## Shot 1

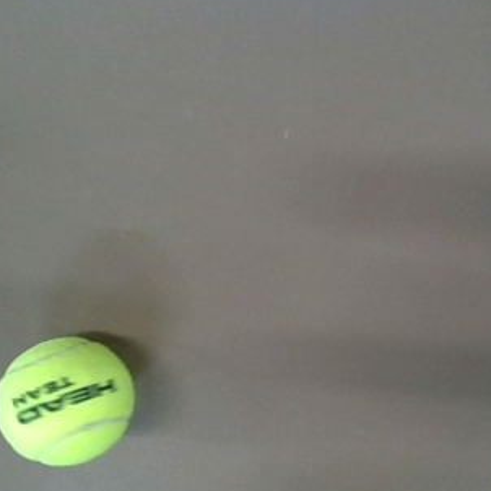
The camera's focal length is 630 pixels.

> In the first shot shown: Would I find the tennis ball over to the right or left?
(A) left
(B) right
A
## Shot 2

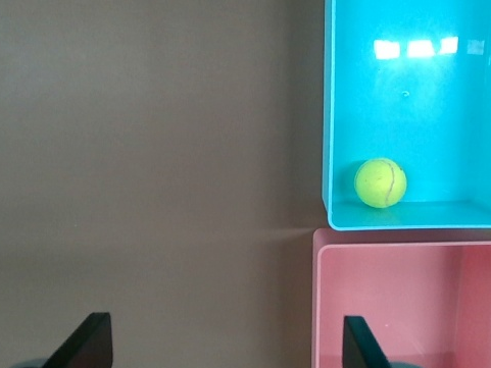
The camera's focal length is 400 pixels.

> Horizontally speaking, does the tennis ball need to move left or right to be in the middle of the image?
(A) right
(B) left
B
